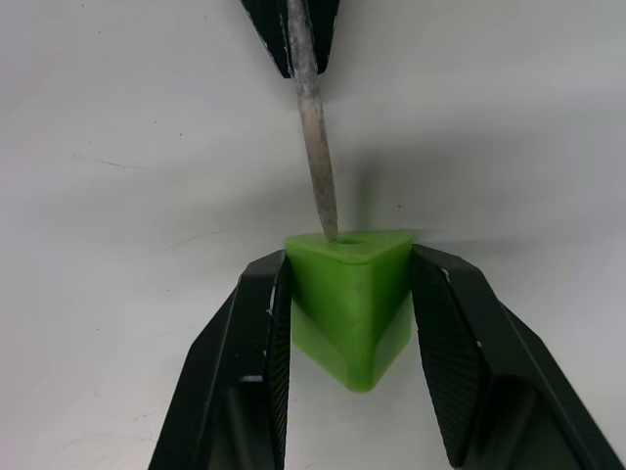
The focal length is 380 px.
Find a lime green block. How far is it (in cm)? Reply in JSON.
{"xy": [350, 307], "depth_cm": 7.9}
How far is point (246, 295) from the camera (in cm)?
7.0
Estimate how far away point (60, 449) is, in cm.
10.7
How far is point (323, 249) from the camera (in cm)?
8.4
